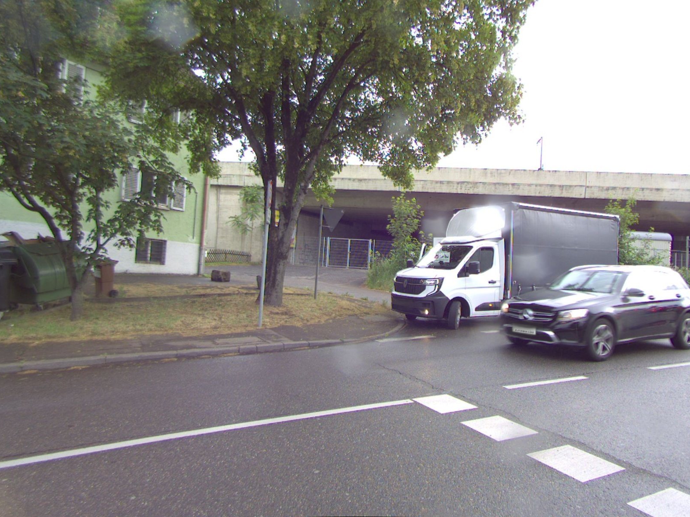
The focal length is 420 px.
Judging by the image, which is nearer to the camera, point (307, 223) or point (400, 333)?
point (400, 333)

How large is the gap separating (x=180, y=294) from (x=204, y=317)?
7.67 feet

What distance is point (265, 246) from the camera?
11555 millimetres

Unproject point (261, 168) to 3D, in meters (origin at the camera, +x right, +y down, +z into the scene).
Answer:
(-2.31, -2.40, 11.86)

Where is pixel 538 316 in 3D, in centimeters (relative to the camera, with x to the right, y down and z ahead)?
(364, 104, 785)

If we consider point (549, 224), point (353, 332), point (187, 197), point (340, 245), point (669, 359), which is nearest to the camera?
point (669, 359)

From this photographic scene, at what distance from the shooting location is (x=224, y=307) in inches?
419

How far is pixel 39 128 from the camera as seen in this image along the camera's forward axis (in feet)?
26.8

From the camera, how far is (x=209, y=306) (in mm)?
10714

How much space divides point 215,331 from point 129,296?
12.0 ft

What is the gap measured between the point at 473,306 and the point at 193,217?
12.5m

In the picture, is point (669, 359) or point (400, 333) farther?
point (400, 333)

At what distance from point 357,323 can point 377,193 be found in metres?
23.7

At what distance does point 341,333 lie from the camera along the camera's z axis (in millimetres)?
8983

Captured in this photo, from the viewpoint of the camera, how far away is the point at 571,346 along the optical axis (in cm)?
756

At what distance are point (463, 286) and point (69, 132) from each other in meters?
8.62

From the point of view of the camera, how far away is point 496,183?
29.1 m

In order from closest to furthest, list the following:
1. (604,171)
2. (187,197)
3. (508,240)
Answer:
(508,240) → (187,197) → (604,171)

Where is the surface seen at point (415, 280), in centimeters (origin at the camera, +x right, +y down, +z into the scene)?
(177, 53, 1060)

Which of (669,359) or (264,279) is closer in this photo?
(669,359)

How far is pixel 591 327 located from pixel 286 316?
21.0ft

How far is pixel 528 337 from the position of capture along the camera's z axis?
7896 mm

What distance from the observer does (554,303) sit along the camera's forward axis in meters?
7.67
